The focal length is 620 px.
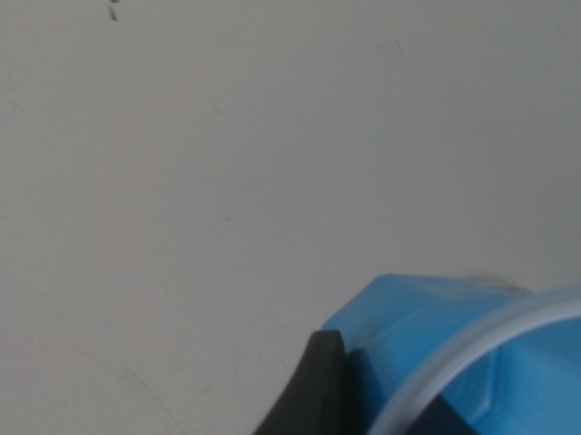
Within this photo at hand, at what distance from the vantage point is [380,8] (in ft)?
1.30

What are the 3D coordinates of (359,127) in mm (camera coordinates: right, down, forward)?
(43, -56, 380)

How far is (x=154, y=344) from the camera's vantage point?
1.139ft

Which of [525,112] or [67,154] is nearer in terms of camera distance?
[67,154]

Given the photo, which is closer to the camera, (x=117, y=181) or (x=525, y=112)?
(x=117, y=181)

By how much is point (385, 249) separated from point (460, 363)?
0.21 meters

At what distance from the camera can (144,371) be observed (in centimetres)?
34.5

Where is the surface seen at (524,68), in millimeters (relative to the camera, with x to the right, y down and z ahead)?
(154, -99, 398)

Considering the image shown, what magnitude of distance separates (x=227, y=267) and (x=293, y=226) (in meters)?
0.04

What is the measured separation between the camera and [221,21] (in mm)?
376

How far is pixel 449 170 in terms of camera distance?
38.5 cm

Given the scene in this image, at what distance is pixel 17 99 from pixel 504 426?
300 mm

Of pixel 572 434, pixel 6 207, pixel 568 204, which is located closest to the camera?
pixel 572 434

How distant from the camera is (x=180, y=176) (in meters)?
0.36

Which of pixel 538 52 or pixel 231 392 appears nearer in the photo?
pixel 231 392

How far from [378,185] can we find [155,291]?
14.5 centimetres

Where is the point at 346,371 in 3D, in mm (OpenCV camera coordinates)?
(10, 28, 109)

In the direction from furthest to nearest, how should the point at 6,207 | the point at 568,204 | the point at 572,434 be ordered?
the point at 568,204 → the point at 6,207 → the point at 572,434

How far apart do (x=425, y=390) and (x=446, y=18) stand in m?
0.36

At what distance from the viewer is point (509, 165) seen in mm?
389

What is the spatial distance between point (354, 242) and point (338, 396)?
27.5 centimetres

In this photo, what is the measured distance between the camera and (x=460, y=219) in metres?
0.38

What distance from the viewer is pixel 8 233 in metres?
0.35
